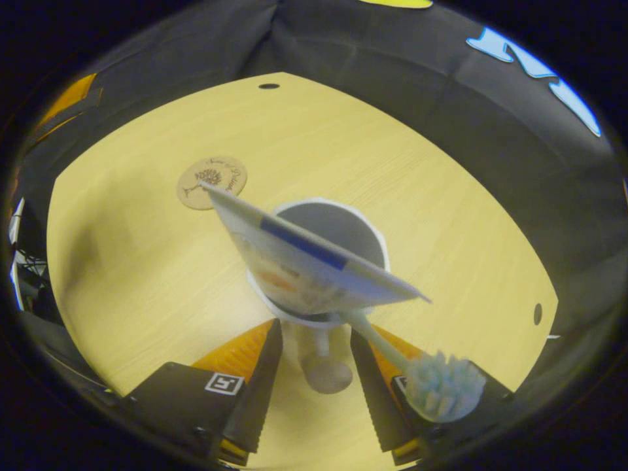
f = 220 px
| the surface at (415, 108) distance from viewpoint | 391 millimeters. |
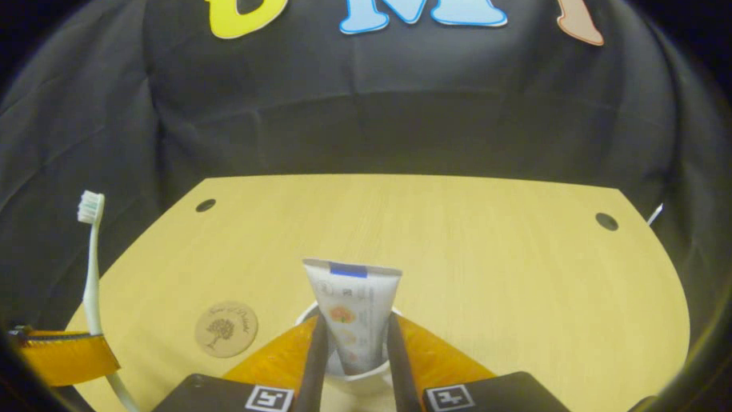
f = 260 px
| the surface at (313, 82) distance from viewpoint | 520 millimeters. |
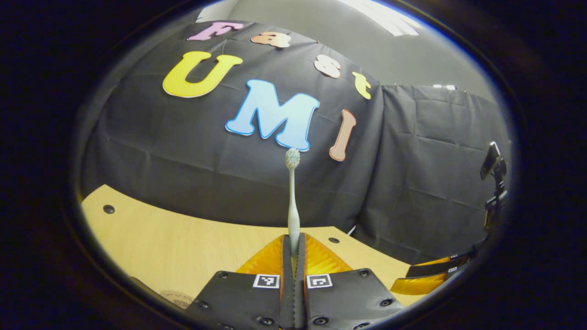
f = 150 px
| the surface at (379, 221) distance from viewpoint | 865 millimeters. |
